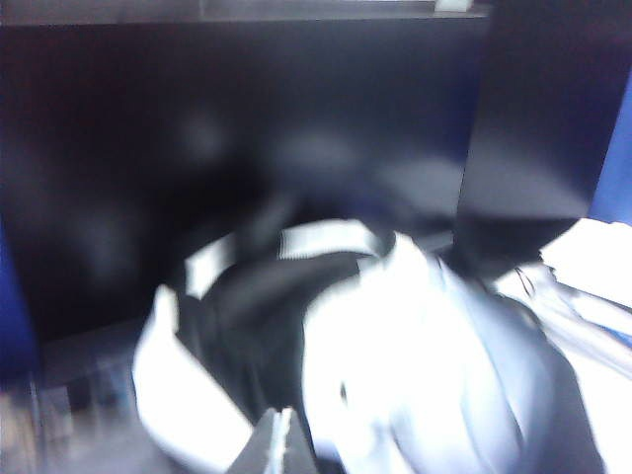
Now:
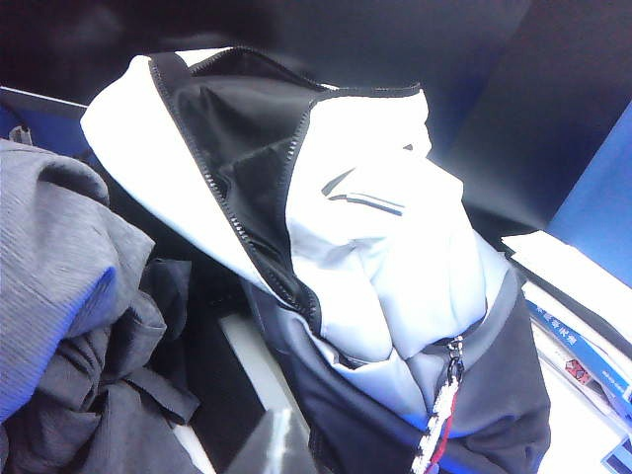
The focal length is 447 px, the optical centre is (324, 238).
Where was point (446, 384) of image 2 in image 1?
out of view
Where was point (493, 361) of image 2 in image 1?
out of view
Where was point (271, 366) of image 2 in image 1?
out of view
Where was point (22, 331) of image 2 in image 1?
out of view
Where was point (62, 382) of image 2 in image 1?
out of view
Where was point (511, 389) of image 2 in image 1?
out of view
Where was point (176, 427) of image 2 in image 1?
out of view
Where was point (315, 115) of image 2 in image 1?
[311, 333]
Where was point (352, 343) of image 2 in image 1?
out of view
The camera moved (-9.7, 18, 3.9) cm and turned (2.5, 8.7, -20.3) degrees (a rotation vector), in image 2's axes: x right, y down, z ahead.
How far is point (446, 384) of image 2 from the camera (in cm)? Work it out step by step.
In image 1: out of view, so can't triangulate
Depth by eye: about 32.2 cm
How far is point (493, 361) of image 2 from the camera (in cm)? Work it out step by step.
In image 1: out of view, so can't triangulate
Depth by eye: about 36.4 cm
